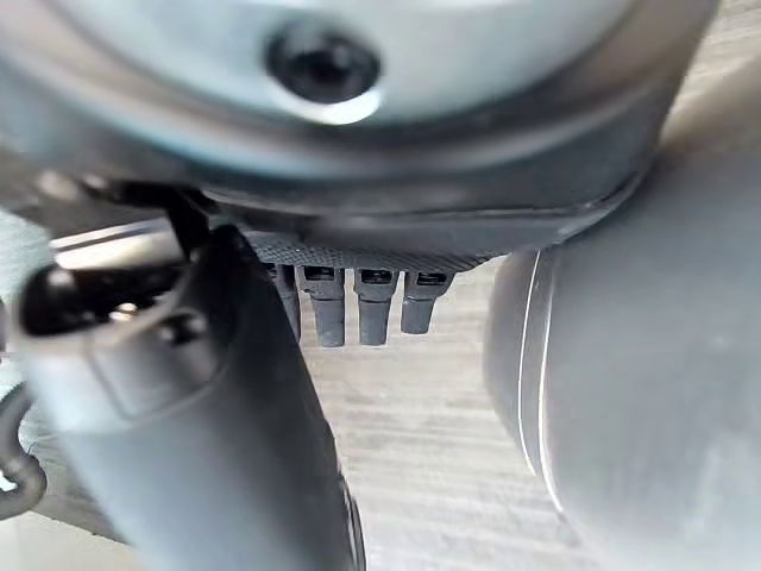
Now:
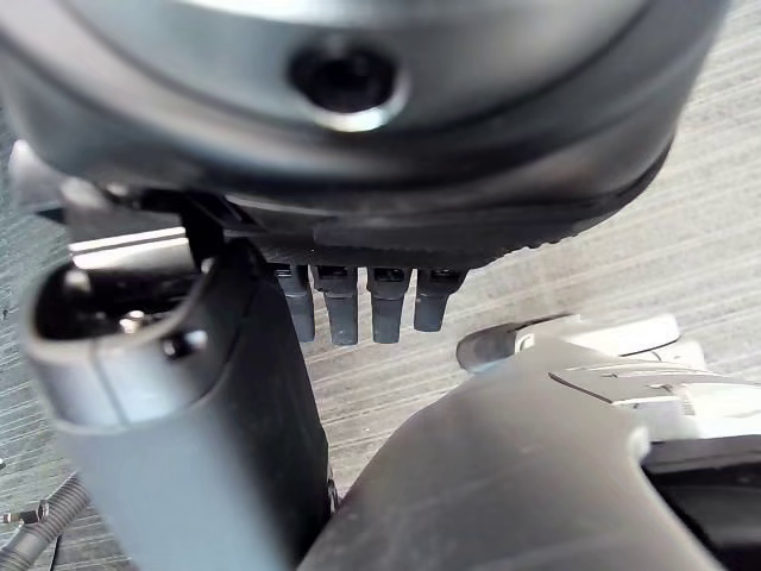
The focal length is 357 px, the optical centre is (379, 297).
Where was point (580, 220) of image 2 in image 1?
on the gripper
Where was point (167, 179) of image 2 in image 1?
on the gripper
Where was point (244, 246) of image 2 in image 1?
on the gripper
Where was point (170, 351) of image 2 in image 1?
moved
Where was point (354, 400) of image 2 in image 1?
hidden
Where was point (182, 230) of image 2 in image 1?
moved
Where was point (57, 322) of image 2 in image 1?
on the gripper
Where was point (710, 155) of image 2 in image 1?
hidden
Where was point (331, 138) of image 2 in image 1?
moved
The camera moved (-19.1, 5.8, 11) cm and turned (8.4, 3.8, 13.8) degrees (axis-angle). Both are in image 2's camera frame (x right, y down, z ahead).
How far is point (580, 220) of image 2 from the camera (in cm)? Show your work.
In image 1: it moves with the camera, so can't triangulate
Depth ~ 7.0 cm
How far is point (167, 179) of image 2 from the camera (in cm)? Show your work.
In image 1: it moves with the camera, so can't triangulate
Depth ~ 5.2 cm
